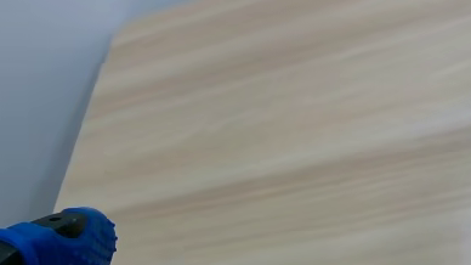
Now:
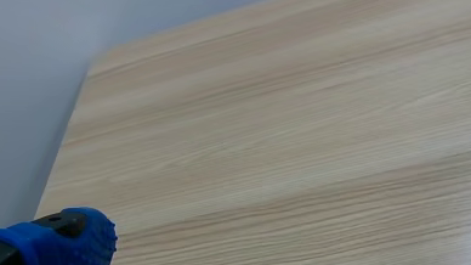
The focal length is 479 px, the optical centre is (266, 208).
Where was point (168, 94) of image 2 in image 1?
[190, 65]
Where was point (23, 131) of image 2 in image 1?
[46, 104]
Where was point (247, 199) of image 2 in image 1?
[271, 168]
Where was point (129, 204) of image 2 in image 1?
[153, 174]
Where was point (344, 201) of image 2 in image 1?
[370, 169]
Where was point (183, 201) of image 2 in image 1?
[208, 170]
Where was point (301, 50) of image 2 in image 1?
[325, 19]
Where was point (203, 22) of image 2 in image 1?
out of view
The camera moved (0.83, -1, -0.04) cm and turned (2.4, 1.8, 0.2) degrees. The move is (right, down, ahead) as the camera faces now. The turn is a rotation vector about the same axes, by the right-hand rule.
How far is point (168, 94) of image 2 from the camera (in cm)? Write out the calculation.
Same point in image 1: (190, 65)
Lens distortion: small
Without the rotation = (190, 65) rotated by (-2.4, -1.8, -0.2) degrees = (175, 86)
Parallax in y = 86 - 94 = -8 px, too small to triangulate
Depth by eye ≈ 57.1 cm
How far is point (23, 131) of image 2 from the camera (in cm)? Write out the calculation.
Same point in image 1: (46, 104)
Lens distortion: small
Without the rotation = (46, 104) rotated by (-2.4, -1.8, -0.2) degrees = (29, 124)
Parallax in y = 124 - 131 = -7 px, too small to triangulate
Depth by eye ≈ 62.9 cm
